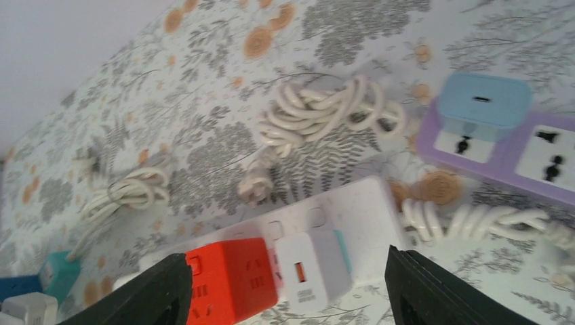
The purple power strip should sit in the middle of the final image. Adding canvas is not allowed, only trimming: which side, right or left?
Left.

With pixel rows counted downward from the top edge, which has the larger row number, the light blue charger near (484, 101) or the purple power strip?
The purple power strip.

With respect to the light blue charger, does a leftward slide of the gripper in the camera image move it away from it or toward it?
Away from it.

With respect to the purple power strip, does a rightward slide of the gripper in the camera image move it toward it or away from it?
Toward it.

